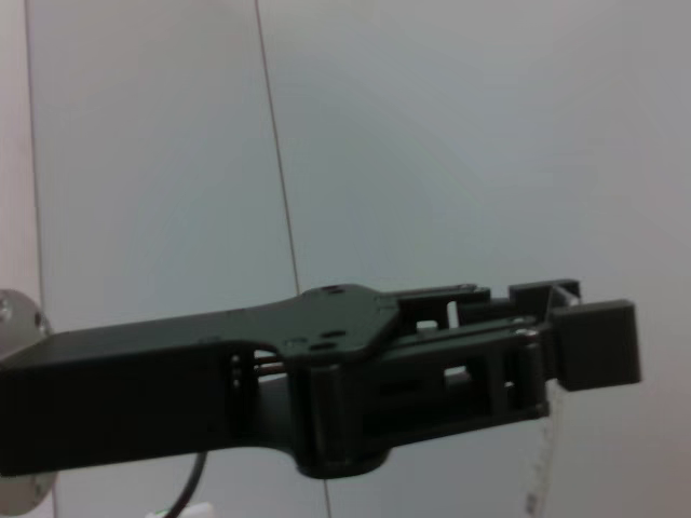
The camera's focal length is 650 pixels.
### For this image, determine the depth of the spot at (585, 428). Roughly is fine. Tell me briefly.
I'd estimate 46 centimetres.

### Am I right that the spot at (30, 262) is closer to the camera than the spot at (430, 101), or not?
no

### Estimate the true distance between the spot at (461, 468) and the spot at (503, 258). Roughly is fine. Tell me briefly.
They're about 16 centimetres apart.

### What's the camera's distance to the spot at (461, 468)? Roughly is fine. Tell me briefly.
50 centimetres.

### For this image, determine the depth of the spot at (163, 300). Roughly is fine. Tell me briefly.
That's 68 centimetres.

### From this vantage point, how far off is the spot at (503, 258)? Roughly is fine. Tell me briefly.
About 50 centimetres.

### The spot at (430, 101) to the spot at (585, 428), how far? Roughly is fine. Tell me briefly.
It's about 28 centimetres.

